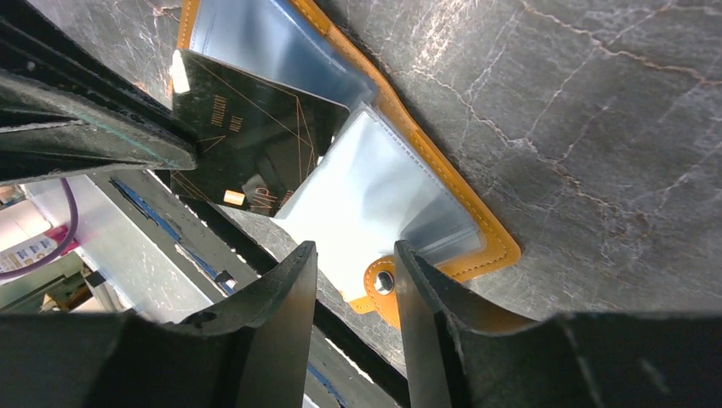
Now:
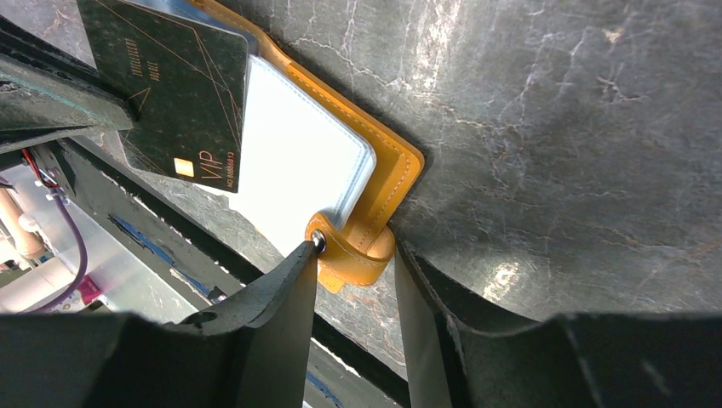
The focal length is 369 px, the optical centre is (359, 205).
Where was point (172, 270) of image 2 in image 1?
[177, 246]
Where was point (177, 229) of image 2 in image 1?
[193, 210]
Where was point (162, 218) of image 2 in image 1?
[176, 195]
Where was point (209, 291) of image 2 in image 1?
[217, 274]
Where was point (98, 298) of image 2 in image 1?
[74, 250]
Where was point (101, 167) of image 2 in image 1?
hidden
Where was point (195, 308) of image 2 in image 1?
[195, 286]
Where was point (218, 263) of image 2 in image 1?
[235, 251]
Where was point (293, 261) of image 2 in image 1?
on the gripper
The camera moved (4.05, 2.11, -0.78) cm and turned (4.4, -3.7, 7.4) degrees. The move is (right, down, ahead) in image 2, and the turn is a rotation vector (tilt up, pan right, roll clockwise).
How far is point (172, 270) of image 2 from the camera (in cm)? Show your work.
In image 1: (177, 246)
Lens distortion: small
With the camera's turn undone = (177, 246) rotated by (-4.4, 3.7, -7.4) degrees = (212, 295)
Disparity in x = 212 - 172 = 40 px
Pixels from centre = 212 - 359 = -147 px
Depth = (focal length * move right - pixels from centre * move ahead) / disparity = (369 * 4.05 - (-147) * (-0.78)) / 40 = (1494.45 - 114.66) / 40 = 1379.79 / 40 = 34.5 cm
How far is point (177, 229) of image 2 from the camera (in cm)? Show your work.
In image 1: (193, 210)
Lens distortion: small
With the camera's turn undone = (193, 210) rotated by (-4.4, 3.7, -7.4) degrees = (224, 257)
Disparity in x = 224 - 177 = 47 px
Pixels from centre = 224 - 359 = -135 px
Depth = (focal length * move right - pixels from centre * move ahead) / disparity = (369 * 4.05 - (-135) * (-0.78)) / 47 = (1494.45 - 105.3) / 47 = 1389.15 / 47 = 29.6 cm
